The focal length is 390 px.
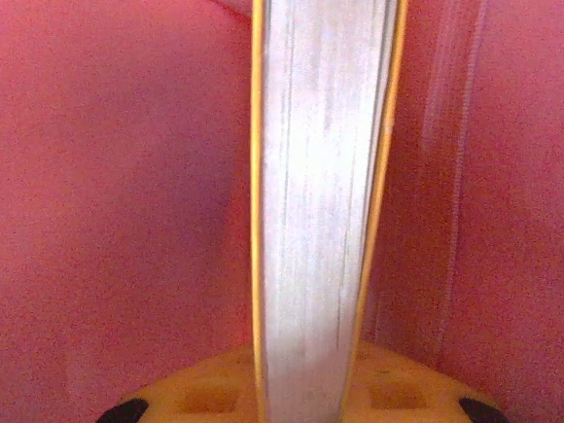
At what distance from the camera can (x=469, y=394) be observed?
62mm

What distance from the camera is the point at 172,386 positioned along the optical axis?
0.068 metres

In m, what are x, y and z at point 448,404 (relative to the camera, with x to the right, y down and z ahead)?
(0.027, 0.031, 0.060)

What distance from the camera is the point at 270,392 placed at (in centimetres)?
5.7

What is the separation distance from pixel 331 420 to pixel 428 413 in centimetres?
1.5

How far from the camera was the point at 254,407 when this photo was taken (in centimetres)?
6.2

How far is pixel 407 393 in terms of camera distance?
0.068m

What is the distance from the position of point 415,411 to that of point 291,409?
0.76 inches

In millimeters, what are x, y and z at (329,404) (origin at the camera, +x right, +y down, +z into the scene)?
(7, 30, 59)

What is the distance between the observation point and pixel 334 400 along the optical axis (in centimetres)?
5.9

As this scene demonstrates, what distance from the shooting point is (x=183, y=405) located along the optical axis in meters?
0.066

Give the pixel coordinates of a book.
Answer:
(321, 173)

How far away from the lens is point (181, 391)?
0.222ft
